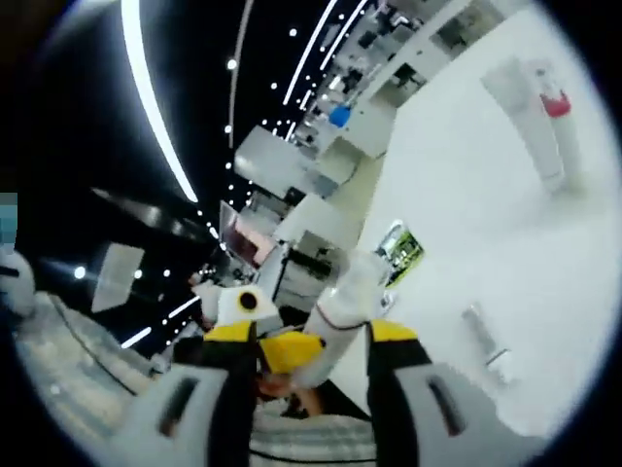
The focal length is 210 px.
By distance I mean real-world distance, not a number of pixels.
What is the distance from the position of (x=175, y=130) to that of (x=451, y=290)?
11.393 ft

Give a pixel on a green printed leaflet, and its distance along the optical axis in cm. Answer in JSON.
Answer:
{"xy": [403, 251], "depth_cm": 39.2}

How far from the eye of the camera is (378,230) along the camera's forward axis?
541 mm

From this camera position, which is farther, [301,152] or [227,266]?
[227,266]

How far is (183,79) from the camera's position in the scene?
1.694 metres

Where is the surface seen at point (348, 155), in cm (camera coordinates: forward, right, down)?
(363.1, 70.7, -145.9)

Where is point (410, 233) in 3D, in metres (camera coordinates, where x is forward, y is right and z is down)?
(0.397, 0.212, 0.004)

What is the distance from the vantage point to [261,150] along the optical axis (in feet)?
14.923

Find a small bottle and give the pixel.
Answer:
(480, 329)

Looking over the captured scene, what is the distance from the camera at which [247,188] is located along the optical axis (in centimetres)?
559.4

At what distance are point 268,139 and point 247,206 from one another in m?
2.125

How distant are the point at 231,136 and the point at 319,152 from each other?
2031mm

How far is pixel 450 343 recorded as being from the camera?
194mm

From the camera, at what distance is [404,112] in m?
0.756

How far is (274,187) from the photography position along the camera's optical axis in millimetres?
4911

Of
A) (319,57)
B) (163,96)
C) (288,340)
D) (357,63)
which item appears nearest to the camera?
(288,340)

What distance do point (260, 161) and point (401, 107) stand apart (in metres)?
4.180

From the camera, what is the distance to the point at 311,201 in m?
2.149

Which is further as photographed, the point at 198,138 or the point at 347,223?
the point at 198,138
